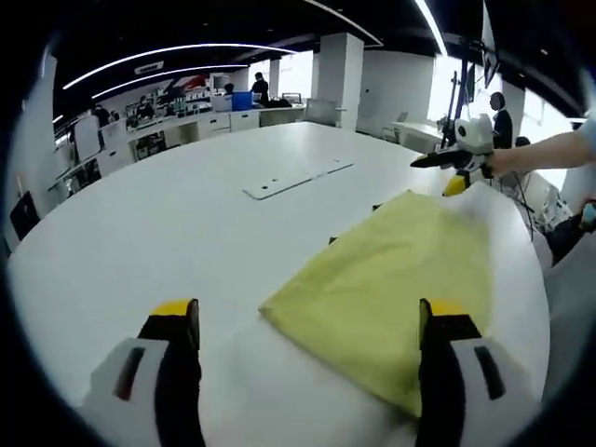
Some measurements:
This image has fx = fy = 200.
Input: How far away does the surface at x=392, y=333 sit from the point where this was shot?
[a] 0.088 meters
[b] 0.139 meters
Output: [b] 0.139 meters
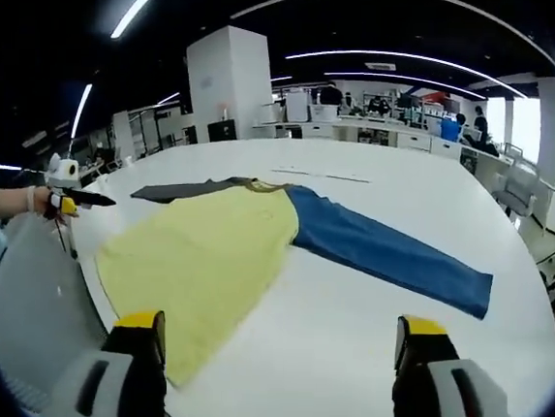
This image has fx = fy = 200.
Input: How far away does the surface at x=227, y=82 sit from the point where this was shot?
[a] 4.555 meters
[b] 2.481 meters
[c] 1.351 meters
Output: [b] 2.481 meters
